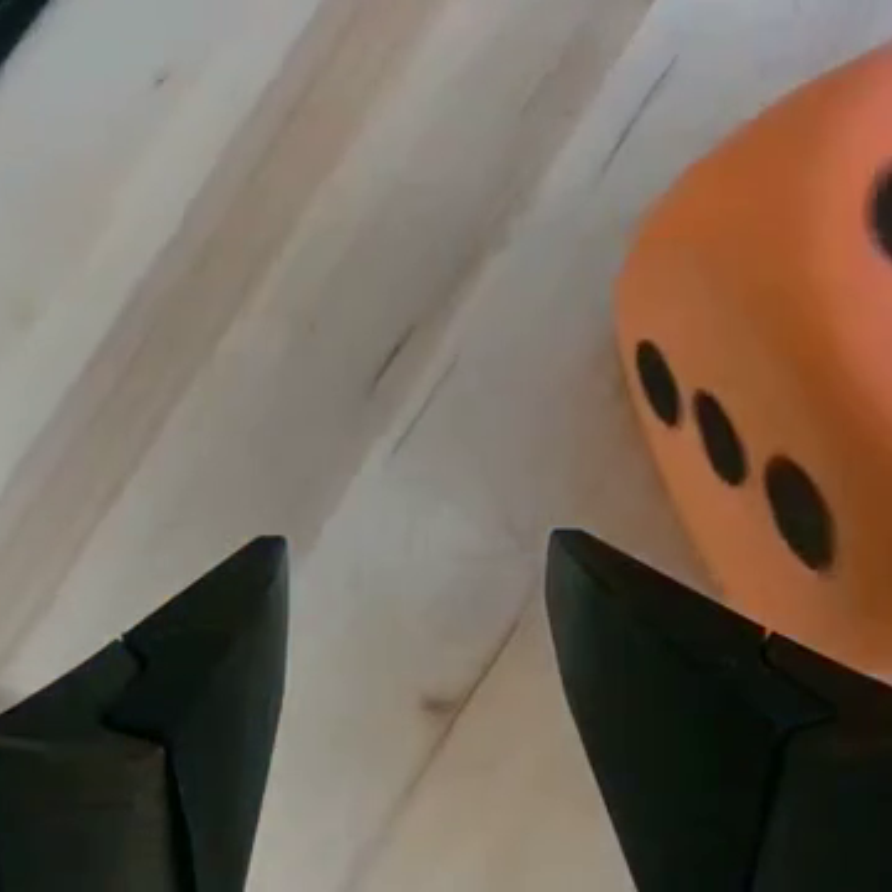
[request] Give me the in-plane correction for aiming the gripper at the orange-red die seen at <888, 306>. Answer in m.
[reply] 0.050 right, 0.038 up
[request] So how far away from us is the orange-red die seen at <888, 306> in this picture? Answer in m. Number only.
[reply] 0.091
